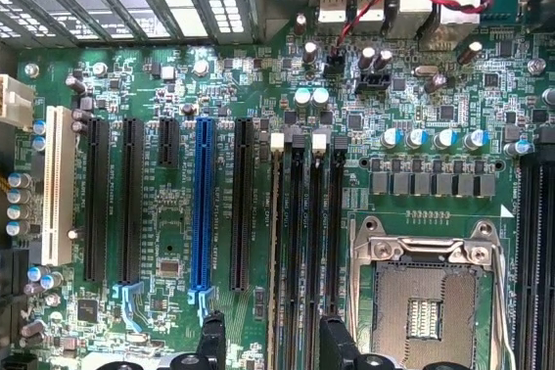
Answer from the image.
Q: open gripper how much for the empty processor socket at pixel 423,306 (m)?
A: It measures about 0.048m.
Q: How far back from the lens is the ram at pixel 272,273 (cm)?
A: Looks like 20.4cm.
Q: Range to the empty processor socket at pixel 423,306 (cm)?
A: Looks like 19.6cm.
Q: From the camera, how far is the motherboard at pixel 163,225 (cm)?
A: I'd say 21.4cm.
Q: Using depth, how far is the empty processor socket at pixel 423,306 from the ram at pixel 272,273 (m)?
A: Roughly 0.079m in a straight line.
